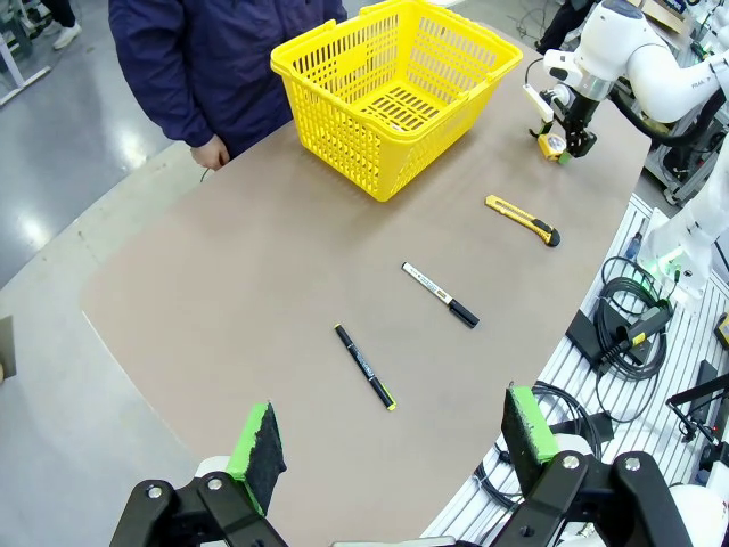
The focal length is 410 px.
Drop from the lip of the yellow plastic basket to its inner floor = 0.184 m
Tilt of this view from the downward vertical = 27°
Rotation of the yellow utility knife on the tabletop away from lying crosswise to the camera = 34°
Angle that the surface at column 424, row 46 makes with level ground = 85°
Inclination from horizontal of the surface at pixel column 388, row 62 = 83°
